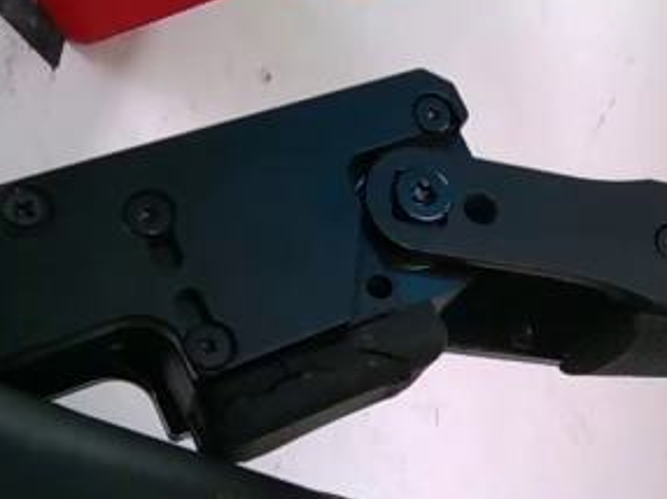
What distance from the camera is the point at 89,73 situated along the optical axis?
0.211 meters

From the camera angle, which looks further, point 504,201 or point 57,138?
point 57,138

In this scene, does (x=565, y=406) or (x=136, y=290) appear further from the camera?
(x=565, y=406)

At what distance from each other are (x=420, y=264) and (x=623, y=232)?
0.069ft

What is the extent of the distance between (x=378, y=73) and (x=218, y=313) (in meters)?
0.259

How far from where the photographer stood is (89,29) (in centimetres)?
20.2

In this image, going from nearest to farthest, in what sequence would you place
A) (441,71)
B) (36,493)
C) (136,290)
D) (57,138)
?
(36,493) → (136,290) → (57,138) → (441,71)

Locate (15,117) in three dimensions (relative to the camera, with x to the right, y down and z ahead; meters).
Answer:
(-0.060, -0.025, 0.192)

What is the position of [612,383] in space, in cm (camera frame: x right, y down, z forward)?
(15.6, 7.4, 49.4)

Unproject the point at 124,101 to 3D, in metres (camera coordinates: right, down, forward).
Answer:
(-0.045, -0.032, 0.218)

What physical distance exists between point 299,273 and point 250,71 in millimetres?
185

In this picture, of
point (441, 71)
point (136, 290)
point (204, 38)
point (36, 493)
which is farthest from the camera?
point (441, 71)

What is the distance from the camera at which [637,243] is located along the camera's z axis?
0.090 meters

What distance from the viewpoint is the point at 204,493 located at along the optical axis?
0.221ft

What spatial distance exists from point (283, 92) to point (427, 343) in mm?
197

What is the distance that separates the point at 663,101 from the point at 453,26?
0.430 meters

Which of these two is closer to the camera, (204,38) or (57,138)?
(57,138)

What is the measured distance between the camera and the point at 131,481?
6.5 cm

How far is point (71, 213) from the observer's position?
0.083m

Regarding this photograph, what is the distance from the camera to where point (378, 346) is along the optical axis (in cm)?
8.6

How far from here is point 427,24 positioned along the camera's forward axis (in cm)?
37.5

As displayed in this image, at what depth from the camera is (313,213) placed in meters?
0.088

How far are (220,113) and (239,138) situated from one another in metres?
0.162
